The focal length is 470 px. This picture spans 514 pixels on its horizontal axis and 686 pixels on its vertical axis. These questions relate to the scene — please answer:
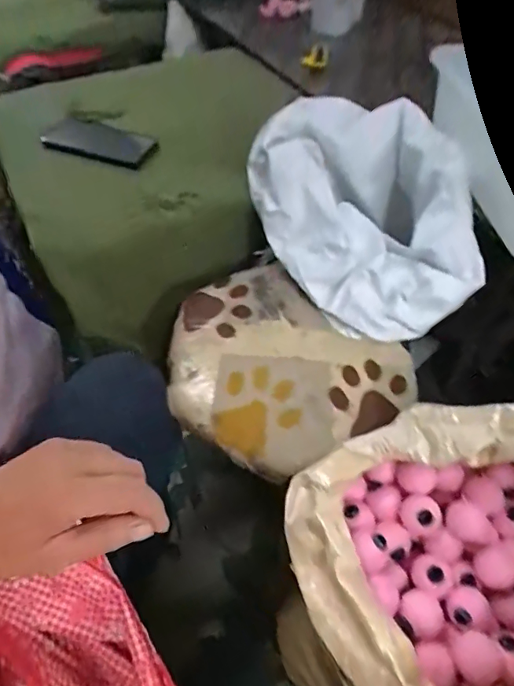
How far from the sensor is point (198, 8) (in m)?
1.035

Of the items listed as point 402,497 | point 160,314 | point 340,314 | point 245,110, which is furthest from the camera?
point 245,110

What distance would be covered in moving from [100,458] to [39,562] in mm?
69

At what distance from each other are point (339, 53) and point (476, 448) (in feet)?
2.533

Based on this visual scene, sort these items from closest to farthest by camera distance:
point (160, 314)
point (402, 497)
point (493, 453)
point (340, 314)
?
point (493, 453) < point (402, 497) < point (340, 314) < point (160, 314)

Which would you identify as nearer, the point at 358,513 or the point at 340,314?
the point at 358,513

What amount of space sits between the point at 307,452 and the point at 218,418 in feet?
0.353

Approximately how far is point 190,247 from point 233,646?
2.144ft

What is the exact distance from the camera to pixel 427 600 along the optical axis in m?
0.463

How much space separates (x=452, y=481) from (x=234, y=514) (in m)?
0.482

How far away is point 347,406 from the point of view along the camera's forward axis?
0.540m

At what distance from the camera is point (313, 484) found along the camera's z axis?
1.593 feet

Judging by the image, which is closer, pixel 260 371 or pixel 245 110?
pixel 260 371

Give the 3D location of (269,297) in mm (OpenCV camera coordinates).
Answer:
(17, -61, 631)

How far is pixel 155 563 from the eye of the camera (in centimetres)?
85.8

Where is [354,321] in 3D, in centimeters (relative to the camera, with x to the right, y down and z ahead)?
(12.4, -2.8, 60.1)

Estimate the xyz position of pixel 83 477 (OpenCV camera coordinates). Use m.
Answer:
(-0.109, 0.084, 0.295)

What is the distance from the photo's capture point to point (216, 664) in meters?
0.766

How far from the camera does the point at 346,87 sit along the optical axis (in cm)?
83.7

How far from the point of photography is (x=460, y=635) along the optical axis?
0.445 metres

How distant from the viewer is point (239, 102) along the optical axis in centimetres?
86.0

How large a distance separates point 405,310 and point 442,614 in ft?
1.090

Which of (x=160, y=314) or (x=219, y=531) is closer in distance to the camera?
(x=160, y=314)
